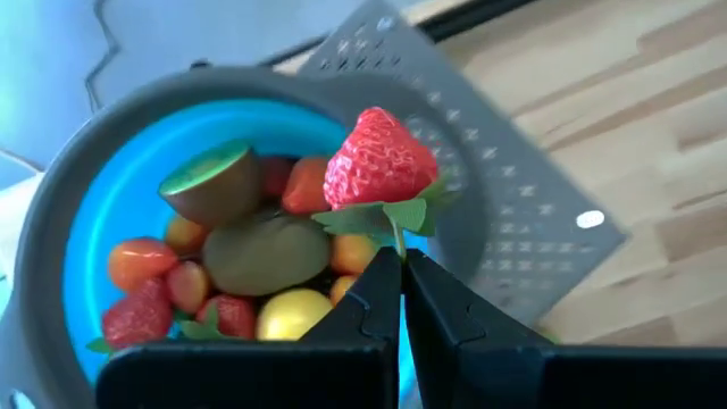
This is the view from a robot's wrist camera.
Do you know how wide the red strawberry @ (382, 166) is?
0.030 m
